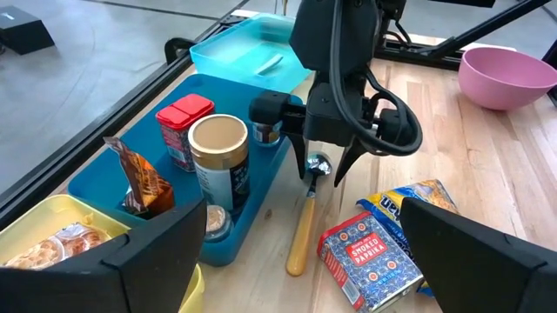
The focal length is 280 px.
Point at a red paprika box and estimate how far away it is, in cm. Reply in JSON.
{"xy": [366, 256], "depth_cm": 26.7}
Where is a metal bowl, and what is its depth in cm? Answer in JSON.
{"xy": [318, 163], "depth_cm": 40.4}
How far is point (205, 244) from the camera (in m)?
0.26
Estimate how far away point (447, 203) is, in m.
0.33
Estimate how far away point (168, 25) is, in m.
3.10
